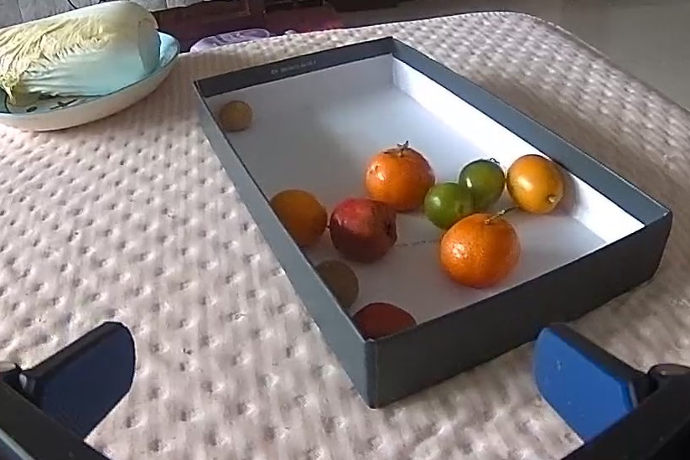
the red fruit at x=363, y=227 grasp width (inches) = 1.4
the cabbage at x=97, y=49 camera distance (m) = 0.507
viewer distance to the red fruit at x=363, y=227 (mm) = 316
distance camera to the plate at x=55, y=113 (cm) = 46.7
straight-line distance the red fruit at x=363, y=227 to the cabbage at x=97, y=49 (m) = 0.323
